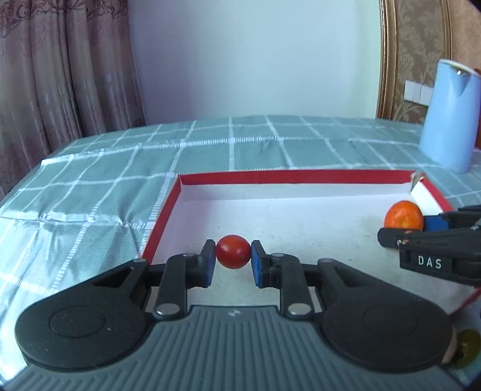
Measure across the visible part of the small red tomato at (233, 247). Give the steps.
Actual span ≈ 2.2 cm
Edges: (233, 234), (233, 269)
Span in the image = 269 - 234 = 35 px
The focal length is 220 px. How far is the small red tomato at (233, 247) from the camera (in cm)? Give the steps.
Depth = focal length * actual span / span in the image = 220 * 2.2 / 35 = 13.8 cm
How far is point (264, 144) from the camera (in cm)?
38.7
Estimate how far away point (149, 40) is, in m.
0.909
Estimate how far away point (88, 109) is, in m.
0.753
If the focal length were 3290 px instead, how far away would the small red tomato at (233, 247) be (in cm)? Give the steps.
Depth = focal length * actual span / span in the image = 3290 * 2.2 / 35 = 206.8 cm
